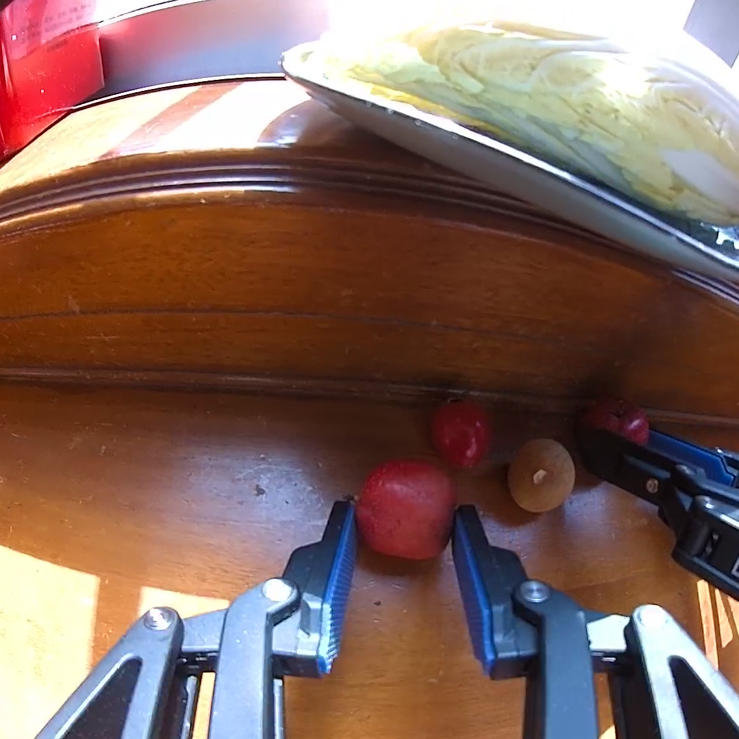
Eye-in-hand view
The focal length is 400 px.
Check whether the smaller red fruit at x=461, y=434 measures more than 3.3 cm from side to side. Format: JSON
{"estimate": false}
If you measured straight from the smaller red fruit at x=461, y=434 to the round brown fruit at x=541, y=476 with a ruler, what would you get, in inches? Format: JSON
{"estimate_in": 1.3}
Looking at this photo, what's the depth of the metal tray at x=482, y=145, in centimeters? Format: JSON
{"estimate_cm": 5.2}
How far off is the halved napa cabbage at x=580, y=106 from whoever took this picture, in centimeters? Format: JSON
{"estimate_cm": 6.7}
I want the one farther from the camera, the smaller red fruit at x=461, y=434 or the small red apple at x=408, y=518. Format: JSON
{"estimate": "smaller red fruit"}
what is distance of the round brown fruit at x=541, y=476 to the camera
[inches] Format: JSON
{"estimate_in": 5.5}
